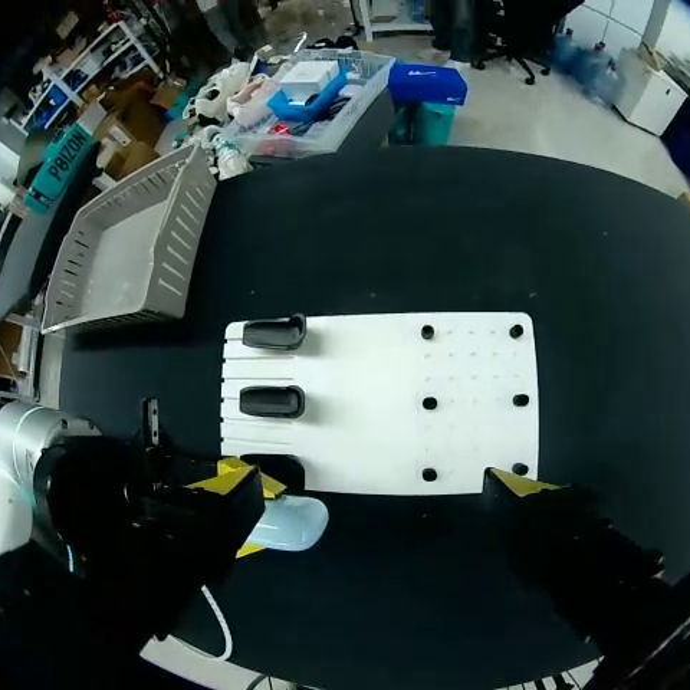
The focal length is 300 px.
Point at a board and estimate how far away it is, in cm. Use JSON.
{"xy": [381, 403], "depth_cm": 25.8}
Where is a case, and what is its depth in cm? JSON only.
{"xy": [288, 523], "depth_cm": 13.5}
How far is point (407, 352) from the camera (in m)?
0.262
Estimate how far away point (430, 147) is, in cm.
30.8
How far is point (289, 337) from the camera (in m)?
0.248
